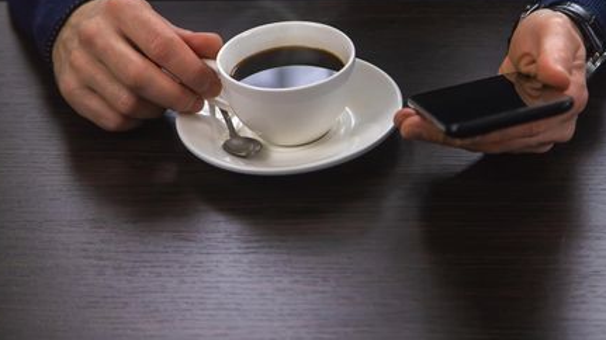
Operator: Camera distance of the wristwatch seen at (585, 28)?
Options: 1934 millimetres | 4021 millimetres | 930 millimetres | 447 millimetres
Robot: 930 millimetres
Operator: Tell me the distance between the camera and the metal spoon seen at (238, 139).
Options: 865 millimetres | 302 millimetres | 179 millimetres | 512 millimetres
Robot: 865 millimetres
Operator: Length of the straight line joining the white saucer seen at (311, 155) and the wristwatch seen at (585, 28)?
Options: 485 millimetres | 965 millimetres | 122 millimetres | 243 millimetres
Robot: 243 millimetres
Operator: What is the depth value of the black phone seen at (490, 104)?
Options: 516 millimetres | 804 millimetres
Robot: 804 millimetres
